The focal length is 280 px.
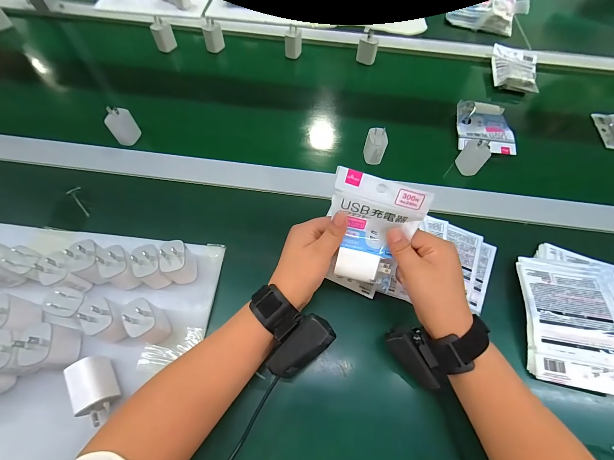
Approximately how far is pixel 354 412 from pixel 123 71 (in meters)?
1.008

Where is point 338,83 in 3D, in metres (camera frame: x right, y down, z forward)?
(0.080, -0.366, 0.701)

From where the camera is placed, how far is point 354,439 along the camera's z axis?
0.301 m

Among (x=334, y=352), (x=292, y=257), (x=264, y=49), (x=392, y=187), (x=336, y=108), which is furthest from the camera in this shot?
(x=336, y=108)

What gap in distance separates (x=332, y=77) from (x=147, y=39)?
44.3 cm

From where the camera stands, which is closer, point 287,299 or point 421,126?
point 287,299

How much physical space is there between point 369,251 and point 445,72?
0.531m

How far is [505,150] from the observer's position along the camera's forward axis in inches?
19.53

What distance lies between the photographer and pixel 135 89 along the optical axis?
847 millimetres

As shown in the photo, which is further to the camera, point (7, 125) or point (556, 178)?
point (556, 178)

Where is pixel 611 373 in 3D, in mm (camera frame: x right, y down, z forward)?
(346, 163, 318)

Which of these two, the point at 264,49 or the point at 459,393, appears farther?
the point at 264,49

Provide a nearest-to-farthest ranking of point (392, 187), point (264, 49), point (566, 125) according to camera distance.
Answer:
point (392, 187), point (264, 49), point (566, 125)

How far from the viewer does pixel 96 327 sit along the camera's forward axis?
298 millimetres

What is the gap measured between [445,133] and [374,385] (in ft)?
1.858

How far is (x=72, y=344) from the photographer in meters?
0.316

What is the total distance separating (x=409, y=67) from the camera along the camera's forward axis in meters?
0.636

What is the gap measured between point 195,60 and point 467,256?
728 mm

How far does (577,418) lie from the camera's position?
12.46 inches

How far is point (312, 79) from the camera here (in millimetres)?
707

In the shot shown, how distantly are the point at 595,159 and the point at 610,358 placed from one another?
1.036 metres

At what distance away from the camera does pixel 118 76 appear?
820mm

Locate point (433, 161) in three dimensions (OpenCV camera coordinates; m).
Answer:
(0.301, -0.163, 0.666)
